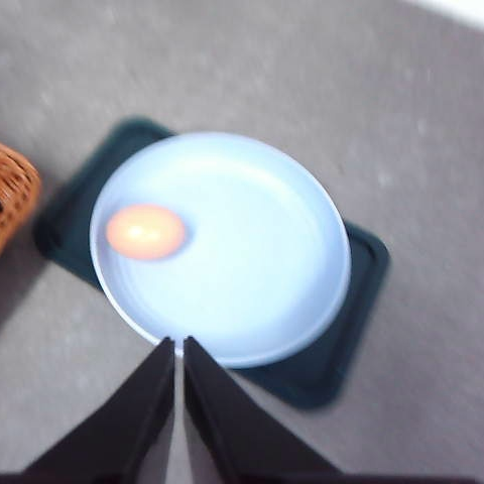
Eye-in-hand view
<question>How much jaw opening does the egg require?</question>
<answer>6.0 cm</answer>
